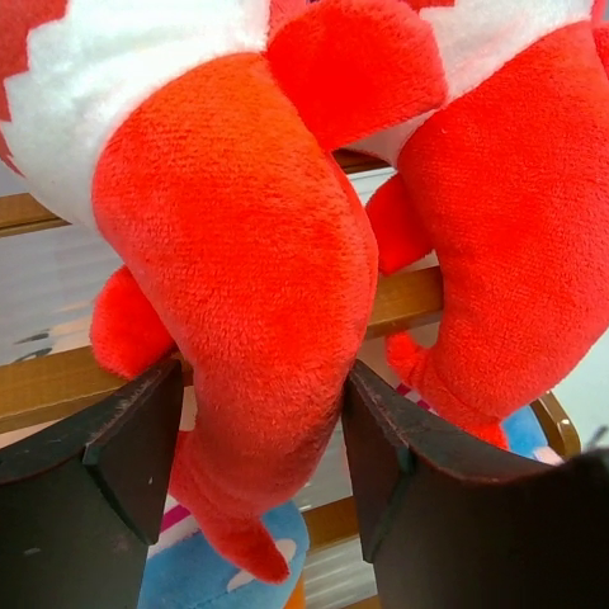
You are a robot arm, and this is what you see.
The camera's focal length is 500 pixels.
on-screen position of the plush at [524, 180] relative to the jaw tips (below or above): above
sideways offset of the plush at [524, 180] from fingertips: 8 centimeters to the right
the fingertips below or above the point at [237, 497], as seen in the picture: above
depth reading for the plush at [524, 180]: 14 centimeters
